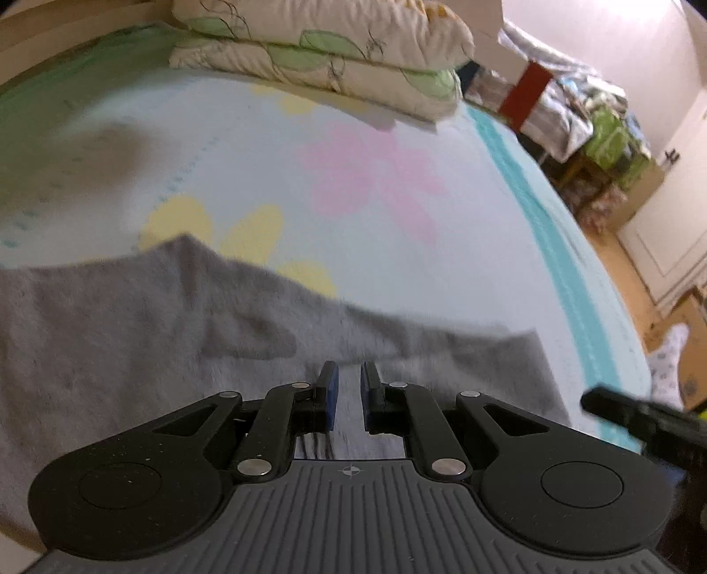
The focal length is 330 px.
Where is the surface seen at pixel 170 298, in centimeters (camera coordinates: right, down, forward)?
(-13.1, -0.3, 20.9)

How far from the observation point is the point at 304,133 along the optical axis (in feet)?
1.490

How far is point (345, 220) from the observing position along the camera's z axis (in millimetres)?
354

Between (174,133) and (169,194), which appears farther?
(174,133)

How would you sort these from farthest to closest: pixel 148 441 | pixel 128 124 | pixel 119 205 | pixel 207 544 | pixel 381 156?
pixel 381 156, pixel 128 124, pixel 119 205, pixel 148 441, pixel 207 544

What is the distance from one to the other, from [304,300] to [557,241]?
0.540m

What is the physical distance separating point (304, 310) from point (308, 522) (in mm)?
205

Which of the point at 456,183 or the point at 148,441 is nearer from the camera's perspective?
the point at 148,441

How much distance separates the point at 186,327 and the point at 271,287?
0.072m

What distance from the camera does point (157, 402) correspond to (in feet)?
0.602

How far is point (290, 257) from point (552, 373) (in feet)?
1.044

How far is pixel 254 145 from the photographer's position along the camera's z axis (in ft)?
1.280

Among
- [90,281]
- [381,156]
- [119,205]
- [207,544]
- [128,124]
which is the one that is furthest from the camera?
[381,156]

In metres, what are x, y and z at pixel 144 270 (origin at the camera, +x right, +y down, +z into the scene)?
(-0.154, -0.024, 0.207)

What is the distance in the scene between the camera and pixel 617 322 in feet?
1.563

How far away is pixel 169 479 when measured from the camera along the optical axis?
0.053 m

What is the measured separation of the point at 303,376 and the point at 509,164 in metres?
0.765

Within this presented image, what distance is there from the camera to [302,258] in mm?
298

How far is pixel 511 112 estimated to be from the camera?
99.7cm

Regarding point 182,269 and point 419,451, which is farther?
point 182,269

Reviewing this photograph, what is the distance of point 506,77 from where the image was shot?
2.892 ft

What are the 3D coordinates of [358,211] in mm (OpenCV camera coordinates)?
(3, -106, 374)

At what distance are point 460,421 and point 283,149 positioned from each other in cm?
41.9
